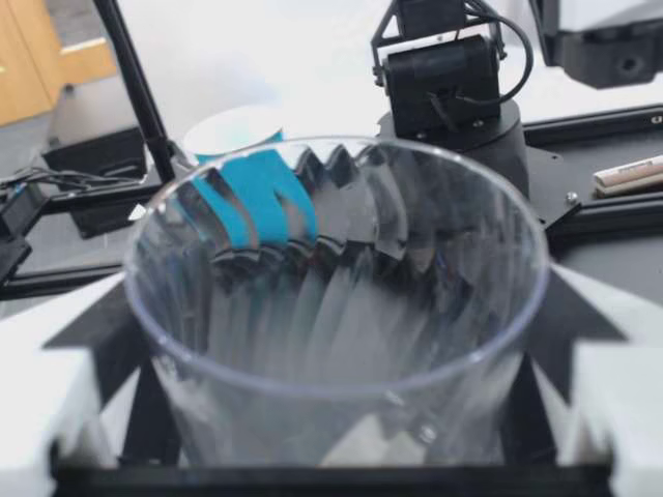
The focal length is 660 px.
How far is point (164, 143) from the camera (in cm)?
73.4
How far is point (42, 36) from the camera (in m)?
3.318
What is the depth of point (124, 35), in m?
0.660
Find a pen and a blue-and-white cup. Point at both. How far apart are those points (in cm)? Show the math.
Pen: at (628, 174), depth ≈ 58.8 cm
Blue-and-white cup: at (234, 133), depth ≈ 62.8 cm
Difference in the image plane ≈ 35.9 cm
Depth difference = 62.8 - 58.8 = 4.0 cm
Distance = √(difference in the image plane² + depth difference²) = √(35.9² + 4.0²) = 36.1 cm
